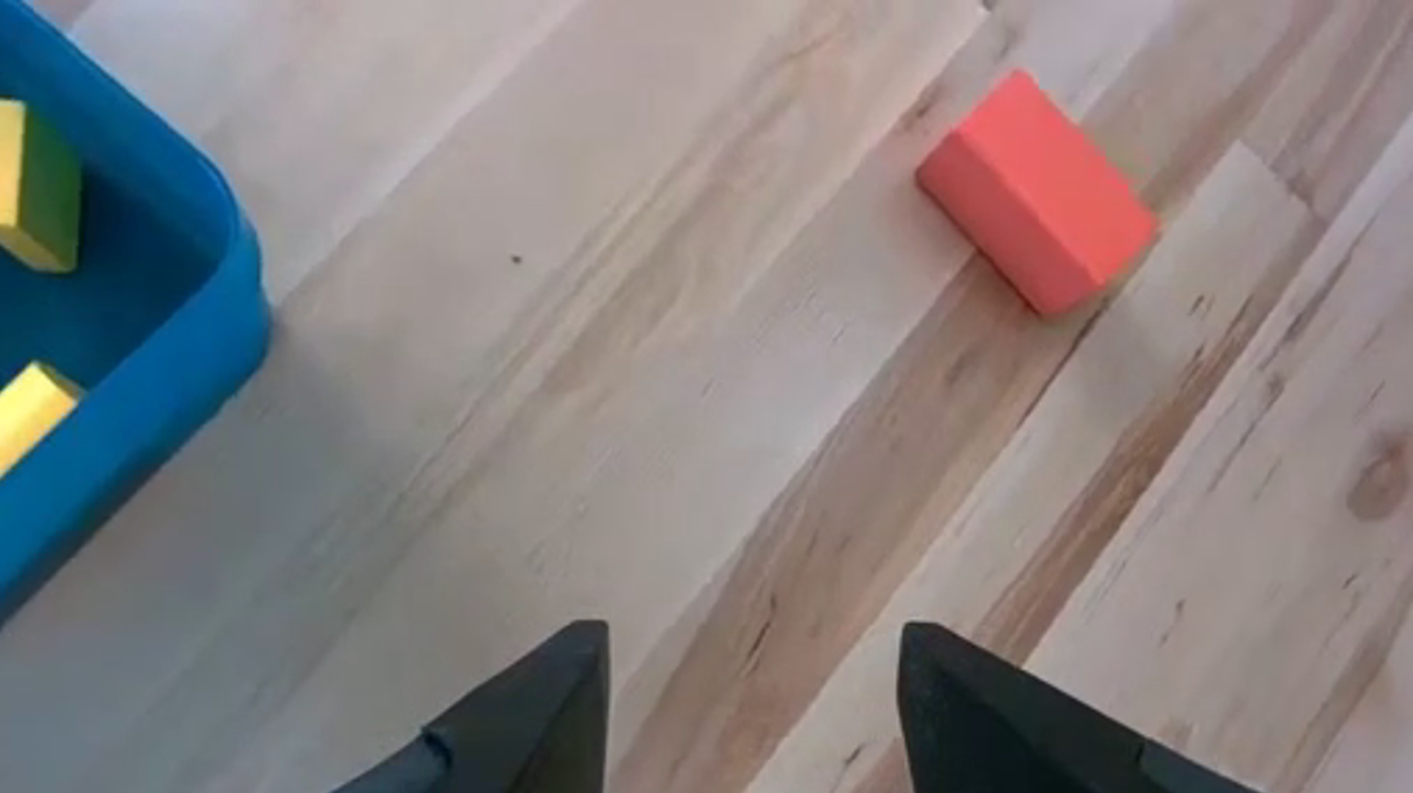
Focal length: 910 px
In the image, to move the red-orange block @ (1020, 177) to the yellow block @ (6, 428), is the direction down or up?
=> down
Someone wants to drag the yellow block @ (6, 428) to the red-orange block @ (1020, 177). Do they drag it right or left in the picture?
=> right
